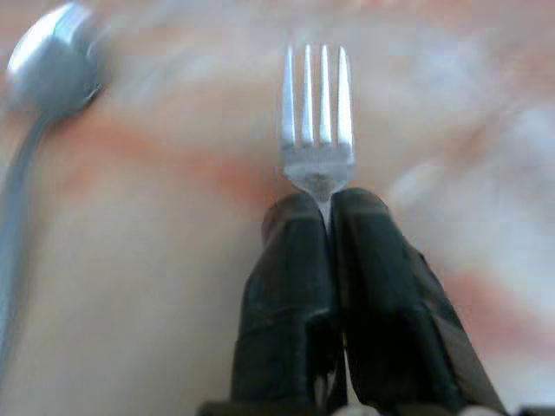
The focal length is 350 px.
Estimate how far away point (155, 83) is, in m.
0.15
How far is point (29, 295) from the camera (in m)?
0.10
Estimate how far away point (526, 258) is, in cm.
10.7
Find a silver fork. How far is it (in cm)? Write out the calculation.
Pixel: (318, 164)
Endpoints: (281, 138), (352, 134)
Span in pixels = √((352 - 281)² + (138 - 134)²) = 71 px
Physical span ≈ 2.5 cm
Distance = focal length × physical span / span in pixels = 350 × 2.5 / 71 = 12.3 cm
